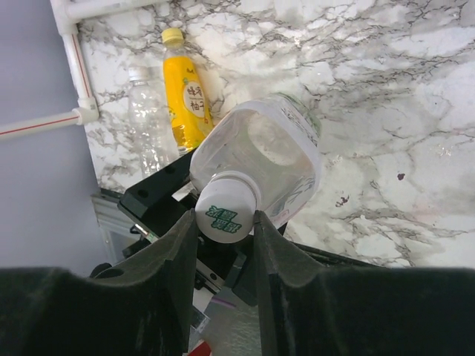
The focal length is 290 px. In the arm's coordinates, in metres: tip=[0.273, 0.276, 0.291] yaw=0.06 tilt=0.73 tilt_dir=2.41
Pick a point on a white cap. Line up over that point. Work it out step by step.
White cap: at (228, 203)
Spot straight below the gripper: (228, 218)
Gap right in the image: about 0.001 m
Gap up in the image: about 0.009 m
Image right, in the arm's axes = (cos(yaw), sin(yaw)) = (cos(0.06), sin(0.06)) = (0.998, 0.060)
Image up, in the arm's axes = (-sin(yaw), cos(yaw)) = (-0.060, 0.998)
Move = gap right * image right + gap up * image up = 0.001 * (0.998, 0.060) + 0.009 * (-0.060, 0.998) = (0.000, 0.009) m
Target = tip + move = (0.273, 0.276) + (0.000, 0.009) = (0.273, 0.285) m
Distance to move = sqrt(0.000^2 + 0.009^2) = 0.009 m
Lined up to begin with (within 0.02 m)? 0.009 < 0.02, so yes
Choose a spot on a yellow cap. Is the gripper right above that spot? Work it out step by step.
Yellow cap: at (172, 33)
Spot straight below the gripper: (228, 218)
Gap right in the image: about -0.257 m
Gap up in the image: about 0.120 m
Image right, in the arm's axes = (cos(yaw), sin(yaw)) = (cos(0.06), sin(0.06)) = (0.998, 0.060)
Image up, in the arm's axes = (-sin(yaw), cos(yaw)) = (-0.060, 0.998)
Move = gap right * image right + gap up * image up = -0.257 * (0.998, 0.060) + 0.120 * (-0.060, 0.998) = (-0.264, 0.104) m
Target = tip + move = (0.273, 0.276) + (-0.264, 0.104) = (0.009, 0.380) m
Distance to move = sqrt((-0.264)^2 + 0.104^2) = 0.284 m
Lined up (within 0.02 m)? 0.284 >= 0.02, so no
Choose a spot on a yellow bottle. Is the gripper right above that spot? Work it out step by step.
Yellow bottle: at (191, 122)
Spot straight below the gripper: (228, 218)
Gap right in the image: about -0.205 m
Gap up in the image: about -0.002 m
Image right, in the arm's axes = (cos(yaw), sin(yaw)) = (cos(0.06), sin(0.06)) = (0.998, 0.060)
Image up, in the arm's axes = (-sin(yaw), cos(yaw)) = (-0.060, 0.998)
Move = gap right * image right + gap up * image up = -0.205 * (0.998, 0.060) + (-0.002) * (-0.060, 0.998) = (-0.204, -0.014) m
Target = tip + move = (0.273, 0.276) + (-0.204, -0.014) = (0.069, 0.262) m
Distance to move = sqrt((-0.204)^2 + (-0.014)^2) = 0.204 m
Lined up (within 0.02 m)? 0.204 >= 0.02, so no
